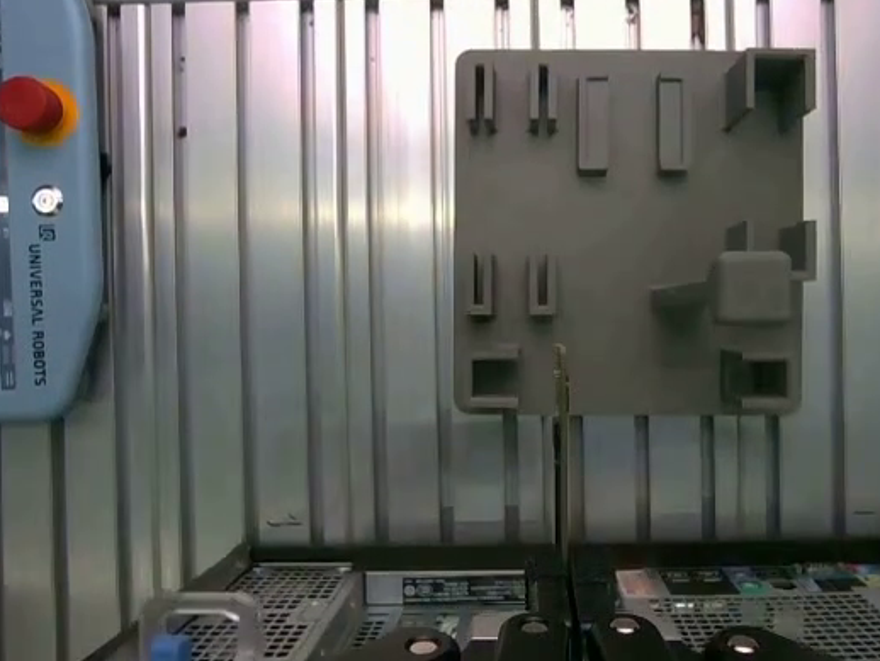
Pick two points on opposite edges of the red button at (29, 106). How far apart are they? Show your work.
Physical size ≈ 2.9 cm
Edge pixels: (29, 77), (29, 131)
Size in pixels = 131 − 77 = 54 px
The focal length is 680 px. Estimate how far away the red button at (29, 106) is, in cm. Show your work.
Distance from the camera = focal length × physical size ÷ size in pixels = 680 × 2.9 ÷ 54 = 36.5 cm
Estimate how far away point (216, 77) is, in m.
0.409
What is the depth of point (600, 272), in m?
0.400
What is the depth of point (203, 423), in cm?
40.8
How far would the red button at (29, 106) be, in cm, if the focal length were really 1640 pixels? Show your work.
Distance from the camera = focal length × physical size ÷ size in pixels = 1640 × 2.9 ÷ 54 = 88.1 cm
